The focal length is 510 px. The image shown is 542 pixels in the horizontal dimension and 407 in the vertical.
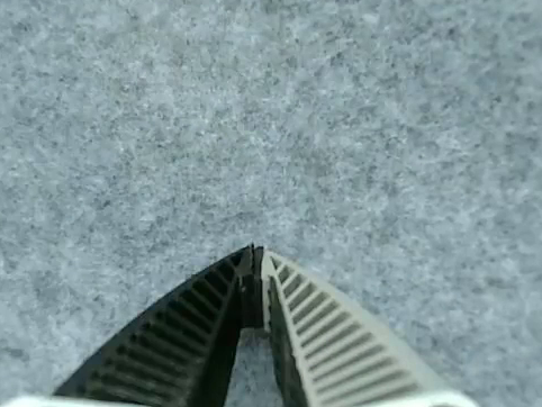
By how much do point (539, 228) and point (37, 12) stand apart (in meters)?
0.13

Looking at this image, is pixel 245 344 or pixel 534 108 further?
pixel 245 344

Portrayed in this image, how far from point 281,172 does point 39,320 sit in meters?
0.08

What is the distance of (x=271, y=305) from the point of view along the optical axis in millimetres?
112

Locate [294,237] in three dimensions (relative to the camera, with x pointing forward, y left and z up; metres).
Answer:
(0.121, -0.005, -0.008)

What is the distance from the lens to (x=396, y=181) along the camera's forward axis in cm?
11.4

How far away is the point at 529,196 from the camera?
0.356 feet

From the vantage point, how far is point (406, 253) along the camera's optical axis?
116mm

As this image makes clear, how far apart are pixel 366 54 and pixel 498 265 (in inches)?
2.17

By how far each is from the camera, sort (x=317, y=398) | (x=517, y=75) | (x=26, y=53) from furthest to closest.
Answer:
(x=26, y=53), (x=517, y=75), (x=317, y=398)

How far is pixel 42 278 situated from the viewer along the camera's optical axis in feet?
0.45

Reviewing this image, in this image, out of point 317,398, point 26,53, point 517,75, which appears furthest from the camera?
point 26,53

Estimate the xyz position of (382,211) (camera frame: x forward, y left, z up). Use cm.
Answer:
(11.5, -2.6, -0.2)

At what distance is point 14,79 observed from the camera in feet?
0.42

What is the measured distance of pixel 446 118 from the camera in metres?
0.11

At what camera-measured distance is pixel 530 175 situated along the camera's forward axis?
0.354ft

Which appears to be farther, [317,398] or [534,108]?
[534,108]

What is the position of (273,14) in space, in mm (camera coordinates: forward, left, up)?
(114, -1, 43)

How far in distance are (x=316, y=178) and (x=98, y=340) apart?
72mm

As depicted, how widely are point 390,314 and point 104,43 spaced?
0.09m

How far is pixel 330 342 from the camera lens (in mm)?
91

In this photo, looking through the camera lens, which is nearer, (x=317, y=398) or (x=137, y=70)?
(x=317, y=398)

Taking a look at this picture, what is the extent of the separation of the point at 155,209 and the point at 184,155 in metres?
0.02
